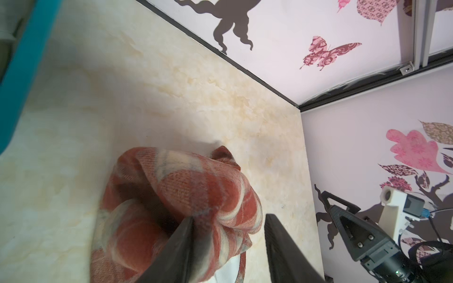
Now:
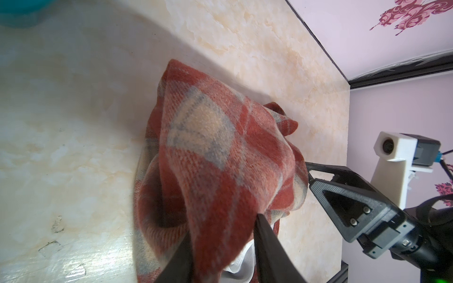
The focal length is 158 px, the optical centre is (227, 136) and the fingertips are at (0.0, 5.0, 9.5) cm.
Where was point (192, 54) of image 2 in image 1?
[140, 124]
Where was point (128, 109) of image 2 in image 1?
[79, 187]
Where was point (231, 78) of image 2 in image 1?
[180, 134]
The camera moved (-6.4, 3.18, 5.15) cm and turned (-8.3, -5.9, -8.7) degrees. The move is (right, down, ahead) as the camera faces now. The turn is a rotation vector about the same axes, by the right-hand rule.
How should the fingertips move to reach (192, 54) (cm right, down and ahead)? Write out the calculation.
In image 1: (140, 124)
Lens distortion: small, but non-square pixels can throw off triangulation
Estimated depth ~ 23.1 cm
Right of the camera ~ -5.1 cm
Down from the camera ~ -11.2 cm
From the fingertips = (right, down, depth) - fingertips = (-5.1, -11.2, 23.1) - (0.0, 5.0, 9.5) = (-5.1, -16.2, 13.6) cm
Between the fingers? no
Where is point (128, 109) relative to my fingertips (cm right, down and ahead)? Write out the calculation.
In image 1: (79, 187)
Lens distortion: small, but non-square pixels can throw off triangulation
Estimated depth ~ 18.1 cm
Right of the camera = (x - centre x) * depth / focal length = (128 - 227) * 18.1 / 158 = -11.3 cm
Down from the camera = (y - centre y) * depth / focal length = (109 - 136) * 18.1 / 158 = -3.1 cm
From the fingertips = (right, down, depth) - fingertips = (-11.3, -3.1, 18.1) - (0.0, 5.0, 9.5) = (-11.3, -8.1, 8.6) cm
Between the fingers? no
